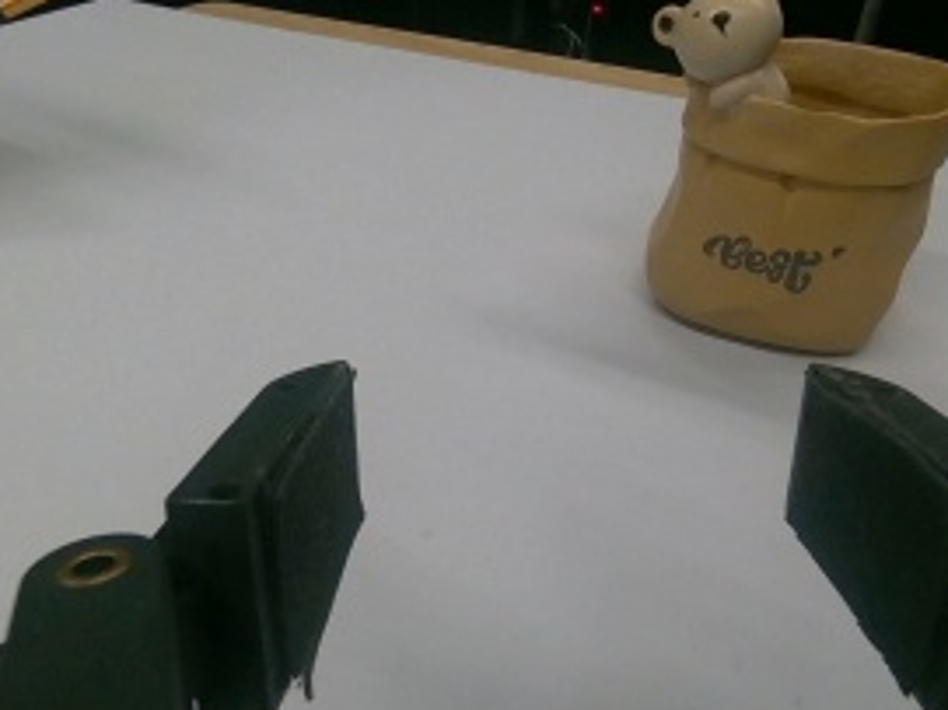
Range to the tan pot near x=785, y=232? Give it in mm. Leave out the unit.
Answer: 215
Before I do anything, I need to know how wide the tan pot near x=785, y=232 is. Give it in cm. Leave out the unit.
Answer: 7
